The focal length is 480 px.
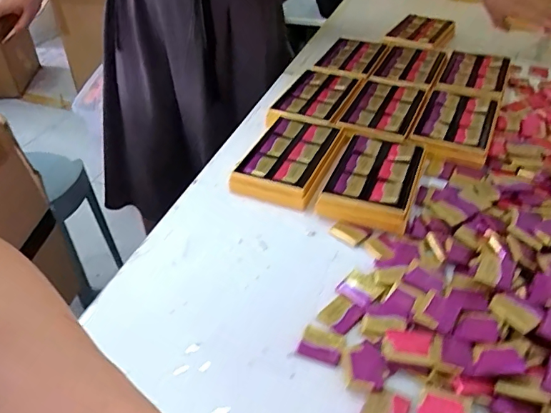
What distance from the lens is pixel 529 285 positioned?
1.591 feet

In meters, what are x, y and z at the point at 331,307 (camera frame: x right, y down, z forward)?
(0.057, 0.103, 0.488)

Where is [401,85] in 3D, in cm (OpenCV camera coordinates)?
(21.5, -20.7, 82.9)

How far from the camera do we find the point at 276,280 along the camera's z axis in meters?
0.519

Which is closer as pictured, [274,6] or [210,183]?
[210,183]

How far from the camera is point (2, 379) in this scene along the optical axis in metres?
0.239

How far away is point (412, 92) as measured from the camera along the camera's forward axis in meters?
0.793

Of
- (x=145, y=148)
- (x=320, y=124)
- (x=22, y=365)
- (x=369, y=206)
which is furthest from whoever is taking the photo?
(x=145, y=148)

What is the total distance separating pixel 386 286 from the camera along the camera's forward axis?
0.507 m

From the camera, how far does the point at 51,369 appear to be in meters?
0.233

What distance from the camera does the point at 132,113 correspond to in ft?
3.753

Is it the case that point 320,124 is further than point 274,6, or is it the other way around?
point 274,6

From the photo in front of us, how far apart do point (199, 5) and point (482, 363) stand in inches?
31.81

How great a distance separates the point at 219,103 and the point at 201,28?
6.20 inches

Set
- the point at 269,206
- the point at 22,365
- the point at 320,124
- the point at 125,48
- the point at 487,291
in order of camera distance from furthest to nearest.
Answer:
1. the point at 125,48
2. the point at 320,124
3. the point at 269,206
4. the point at 487,291
5. the point at 22,365

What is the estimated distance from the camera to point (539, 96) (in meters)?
0.827

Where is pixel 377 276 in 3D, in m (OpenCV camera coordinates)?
(0.107, 0.074, 0.508)

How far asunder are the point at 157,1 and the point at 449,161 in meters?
0.644

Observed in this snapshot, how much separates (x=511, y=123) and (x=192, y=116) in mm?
630

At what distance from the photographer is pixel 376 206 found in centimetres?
55.9

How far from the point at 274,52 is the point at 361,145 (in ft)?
1.619

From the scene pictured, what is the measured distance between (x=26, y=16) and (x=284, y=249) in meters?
0.819

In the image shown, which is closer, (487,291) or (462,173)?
(487,291)
